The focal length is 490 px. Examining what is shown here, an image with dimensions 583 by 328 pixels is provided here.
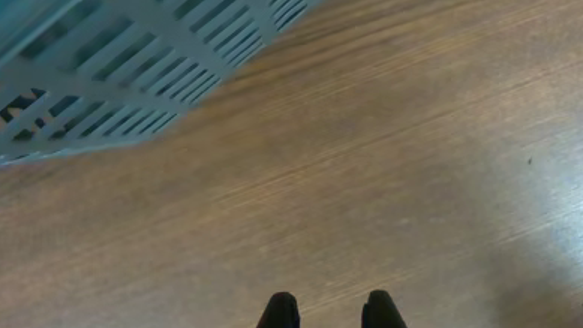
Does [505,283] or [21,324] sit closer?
[505,283]

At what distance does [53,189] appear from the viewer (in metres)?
0.387

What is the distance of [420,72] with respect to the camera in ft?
1.176

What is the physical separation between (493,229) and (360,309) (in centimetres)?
11.6

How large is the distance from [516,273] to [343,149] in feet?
0.525

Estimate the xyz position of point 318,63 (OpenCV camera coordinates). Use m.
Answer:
(0.021, -0.076, 0.367)

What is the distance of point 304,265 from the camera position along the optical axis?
36.7 centimetres

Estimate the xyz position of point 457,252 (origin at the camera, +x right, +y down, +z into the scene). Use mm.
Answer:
(125, 67, 354)

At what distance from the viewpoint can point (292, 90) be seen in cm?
36.9

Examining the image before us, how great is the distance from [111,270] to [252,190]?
11.9 centimetres

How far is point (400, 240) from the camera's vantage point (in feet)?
1.179

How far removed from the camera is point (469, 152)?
13.93 inches

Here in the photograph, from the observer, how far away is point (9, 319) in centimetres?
39.0

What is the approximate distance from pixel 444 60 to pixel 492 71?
38mm

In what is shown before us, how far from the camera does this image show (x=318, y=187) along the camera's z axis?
0.366 metres

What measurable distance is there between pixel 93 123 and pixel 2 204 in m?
0.211

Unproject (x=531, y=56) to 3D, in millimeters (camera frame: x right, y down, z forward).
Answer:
(183, -83, 349)

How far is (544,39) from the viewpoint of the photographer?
348 millimetres

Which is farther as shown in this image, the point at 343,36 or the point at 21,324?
the point at 21,324

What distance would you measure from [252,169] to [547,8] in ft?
0.846

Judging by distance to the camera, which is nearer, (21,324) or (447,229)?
(447,229)
